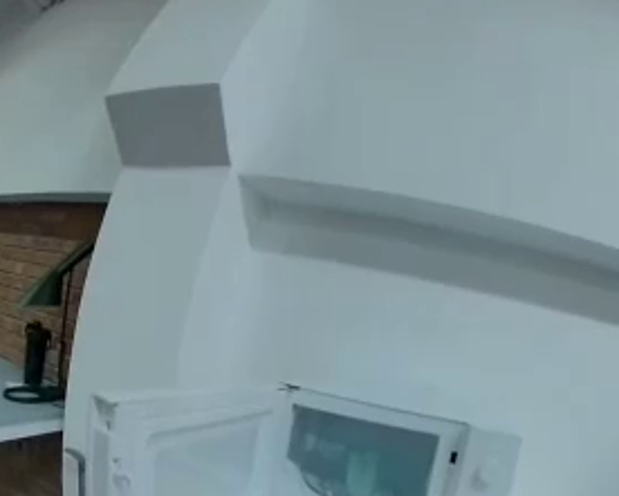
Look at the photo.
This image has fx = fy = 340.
Are the camera and the spot at (158, 382) less than 40 inches apart? Answer yes or no.
Answer: Yes
closest to cam between the spot at (375, 328) and the cup at (362, 474)? Answer in a sentence.
Answer: The closer one is the cup at (362, 474).
Camera-to-spot at (250, 205) range, in inches? Tell me briefly.
Answer: 40.0 inches, roughly.
Out of the spot at (548, 185) and the spot at (290, 198), which one is the farther away? Answer in a sentence.
Answer: The spot at (290, 198) is deeper.
Guess how far the spot at (259, 351) is from the lens. I need it in inches. Answer in a sentence.
Answer: That's 37.1 inches.
